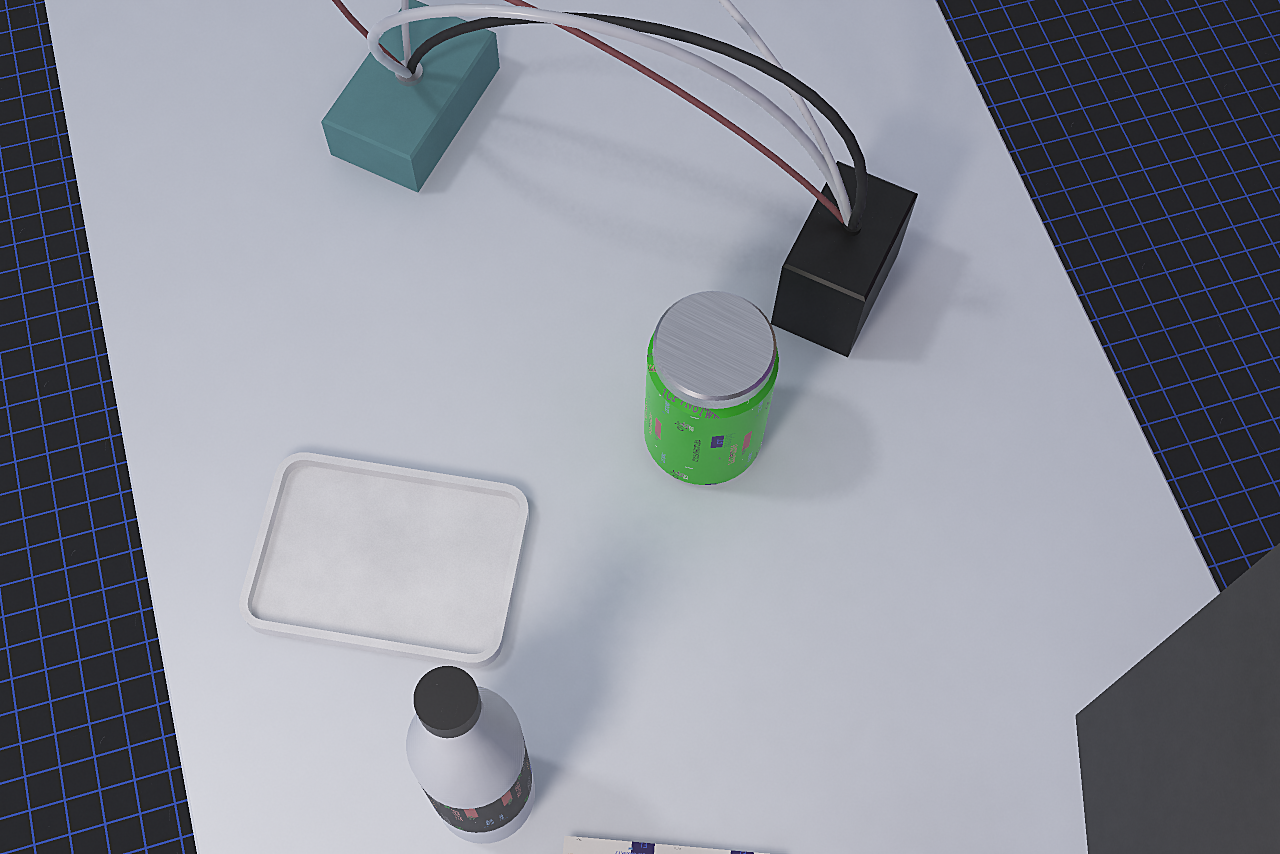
Can you estimate how far the jar seen at <709, 387> is from the tray seen at <386, 560>? (Unit: inches)
Around 9.6 inches.
Of the jar seen at <709, 387> and pixel <264, 99>, which has the smaller depth?
The jar seen at <709, 387>, it seems.
Can you tell how far the bottle seen at <470, 756> is from the camera? (Unit: inches)
Around 29.0 inches.
Depth estimate for the tray seen at <386, 560>, please. (Unit: inches)
The tray seen at <386, 560> sits about 37.7 inches away.
Guess how far pixel <95, 827> is from the lens. (Unit: inches)
66.9 inches or so.
is pixel <707, 837> closer than 57 inches to the camera
yes
What's nearer the camera in this picture, pixel <726, 403> or pixel <1225, 600>?
That would be pixel <1225, 600>.
What's the 3D distance pixel <95, 827> to the bottle seen at <470, 756>? (Unit: inches)
It's about 44.8 inches.
